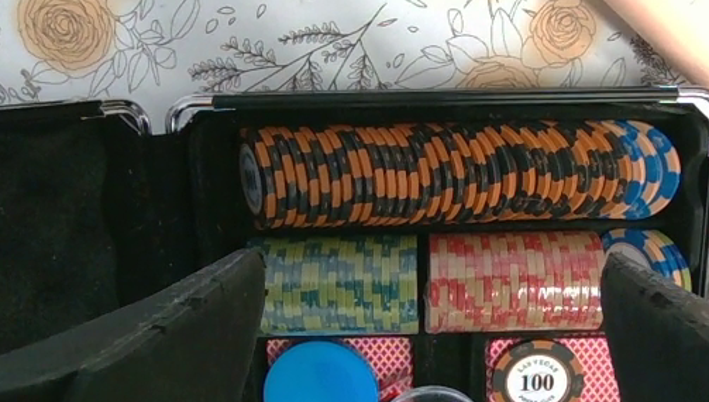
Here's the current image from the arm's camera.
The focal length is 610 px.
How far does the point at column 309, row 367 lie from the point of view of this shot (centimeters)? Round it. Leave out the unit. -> 27
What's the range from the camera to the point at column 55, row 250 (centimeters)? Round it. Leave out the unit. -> 22
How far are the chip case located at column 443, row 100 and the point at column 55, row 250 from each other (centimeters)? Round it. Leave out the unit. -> 14
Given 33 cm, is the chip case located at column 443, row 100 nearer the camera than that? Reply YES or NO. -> YES
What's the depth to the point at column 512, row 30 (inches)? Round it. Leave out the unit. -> 10
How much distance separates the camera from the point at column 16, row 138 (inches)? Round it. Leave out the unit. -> 8
